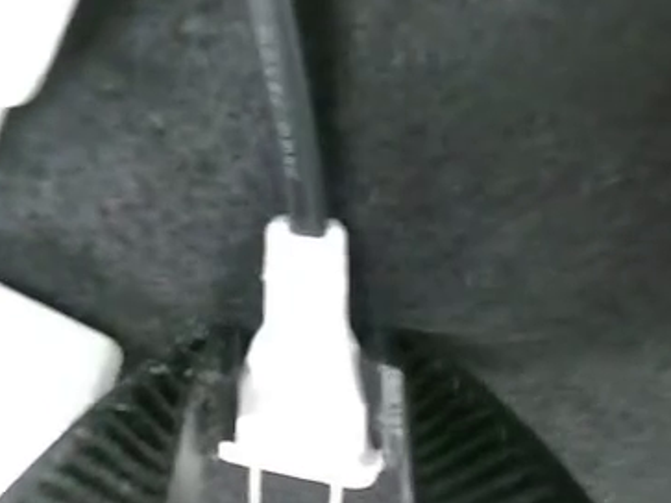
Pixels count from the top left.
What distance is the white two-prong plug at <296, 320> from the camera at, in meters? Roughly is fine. 0.11 m
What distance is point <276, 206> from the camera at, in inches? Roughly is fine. 4 in
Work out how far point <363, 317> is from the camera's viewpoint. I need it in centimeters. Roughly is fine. 11 cm
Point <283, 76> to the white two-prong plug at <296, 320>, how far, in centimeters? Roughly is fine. 3 cm
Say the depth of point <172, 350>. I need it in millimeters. 117 mm
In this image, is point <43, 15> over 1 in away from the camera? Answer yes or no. yes
